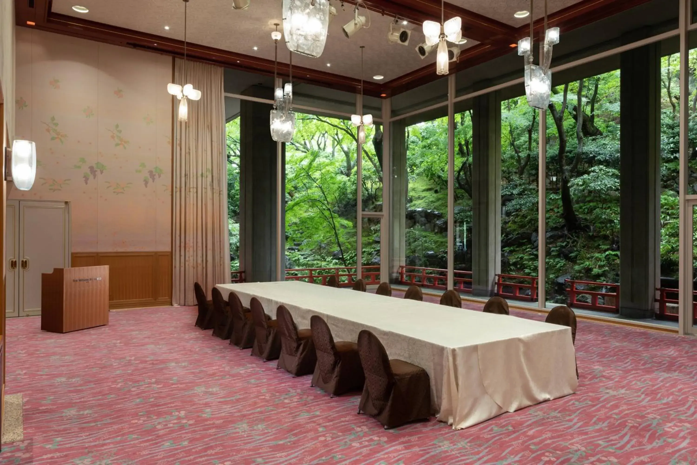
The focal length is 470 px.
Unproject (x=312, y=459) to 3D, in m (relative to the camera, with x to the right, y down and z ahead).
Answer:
(-0.23, 1.47, 3.04)

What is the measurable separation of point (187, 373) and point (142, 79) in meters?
6.73

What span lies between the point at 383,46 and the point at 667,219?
5.99 metres

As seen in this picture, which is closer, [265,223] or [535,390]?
[535,390]

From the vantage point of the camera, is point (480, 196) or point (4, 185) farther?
point (480, 196)

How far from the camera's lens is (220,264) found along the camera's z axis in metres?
10.1

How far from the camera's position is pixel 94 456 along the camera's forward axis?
310 cm

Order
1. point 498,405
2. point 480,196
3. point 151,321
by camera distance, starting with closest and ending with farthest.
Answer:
point 498,405 < point 151,321 < point 480,196

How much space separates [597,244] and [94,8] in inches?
364

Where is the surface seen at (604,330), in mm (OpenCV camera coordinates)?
(3974, 1512, 7301)

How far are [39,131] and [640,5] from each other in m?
10.3

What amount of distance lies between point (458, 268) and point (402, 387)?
7.35 meters

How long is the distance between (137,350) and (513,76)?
8.30 meters

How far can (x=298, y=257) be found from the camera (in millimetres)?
13227

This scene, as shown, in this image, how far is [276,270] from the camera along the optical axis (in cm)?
1099

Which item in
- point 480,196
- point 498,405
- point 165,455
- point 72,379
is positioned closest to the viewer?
point 165,455

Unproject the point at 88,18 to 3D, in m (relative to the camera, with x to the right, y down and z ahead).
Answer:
(-4.50, -3.70, 8.13)

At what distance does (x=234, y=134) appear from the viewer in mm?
10656

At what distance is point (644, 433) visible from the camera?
11.4 ft

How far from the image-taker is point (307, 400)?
13.6 feet

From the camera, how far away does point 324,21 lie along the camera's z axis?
3592mm

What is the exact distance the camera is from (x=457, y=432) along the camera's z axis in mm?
3443
